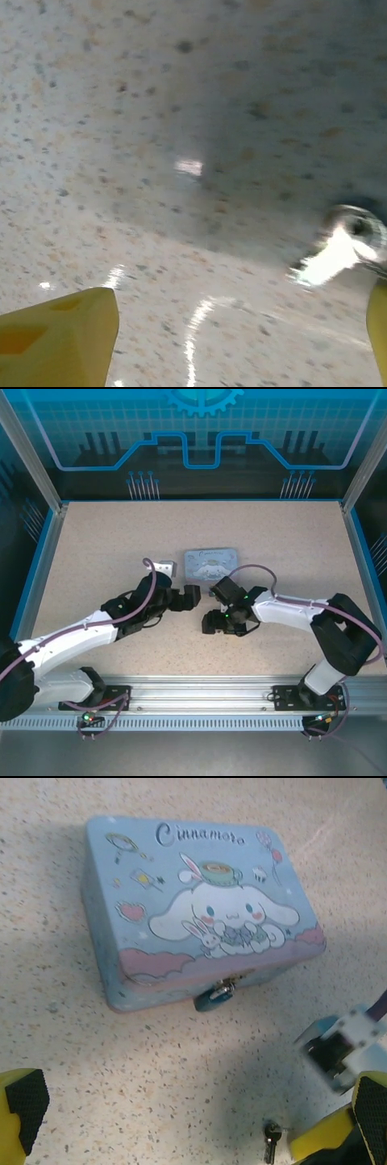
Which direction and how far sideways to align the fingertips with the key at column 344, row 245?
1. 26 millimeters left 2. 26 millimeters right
2
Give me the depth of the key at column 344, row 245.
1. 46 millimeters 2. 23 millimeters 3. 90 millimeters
3
